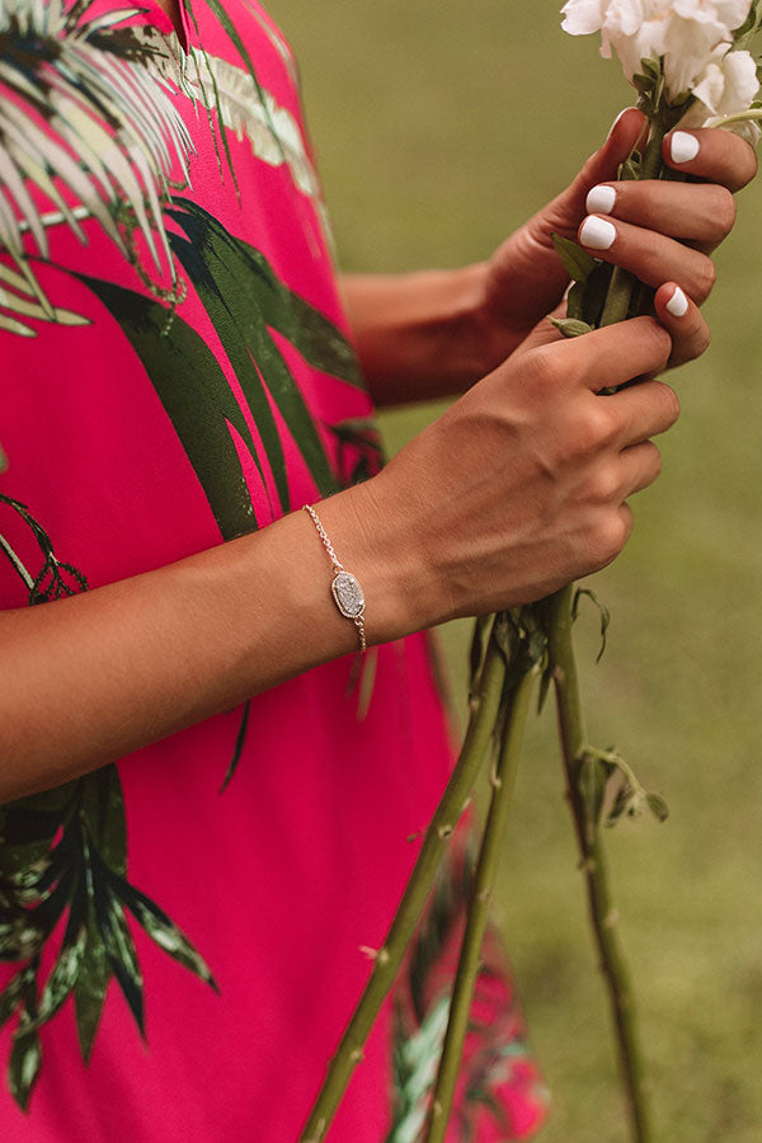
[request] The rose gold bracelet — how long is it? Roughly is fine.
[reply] 0.06 meters
